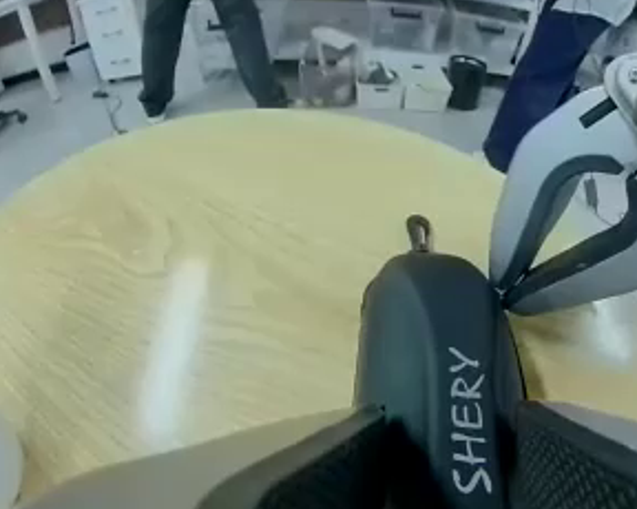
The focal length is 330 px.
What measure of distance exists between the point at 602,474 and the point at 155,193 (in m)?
0.295

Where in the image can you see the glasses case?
(452,399)

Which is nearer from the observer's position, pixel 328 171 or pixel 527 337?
pixel 527 337

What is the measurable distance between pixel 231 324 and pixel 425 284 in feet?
0.386

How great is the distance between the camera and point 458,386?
94 millimetres

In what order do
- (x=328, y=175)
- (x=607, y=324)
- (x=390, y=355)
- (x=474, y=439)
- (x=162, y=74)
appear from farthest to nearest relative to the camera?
(x=162, y=74), (x=328, y=175), (x=607, y=324), (x=390, y=355), (x=474, y=439)

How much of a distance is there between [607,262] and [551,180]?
0.044m

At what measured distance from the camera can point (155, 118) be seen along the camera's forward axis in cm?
178.7

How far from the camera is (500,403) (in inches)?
3.51

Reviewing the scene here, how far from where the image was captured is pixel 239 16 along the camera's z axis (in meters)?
1.268

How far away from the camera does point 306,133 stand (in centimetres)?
29.0

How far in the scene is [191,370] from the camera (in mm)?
177

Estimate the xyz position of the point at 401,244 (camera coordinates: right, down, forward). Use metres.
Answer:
(0.051, -0.006, 0.206)

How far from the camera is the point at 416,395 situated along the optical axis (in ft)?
0.323

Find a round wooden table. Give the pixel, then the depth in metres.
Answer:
(149,310), 0.201 metres

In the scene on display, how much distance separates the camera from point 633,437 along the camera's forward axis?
0.153 feet

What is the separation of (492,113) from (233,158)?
1795 millimetres

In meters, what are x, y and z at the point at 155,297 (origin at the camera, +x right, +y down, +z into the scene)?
(-0.096, 0.025, 0.205)

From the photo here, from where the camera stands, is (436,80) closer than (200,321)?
No
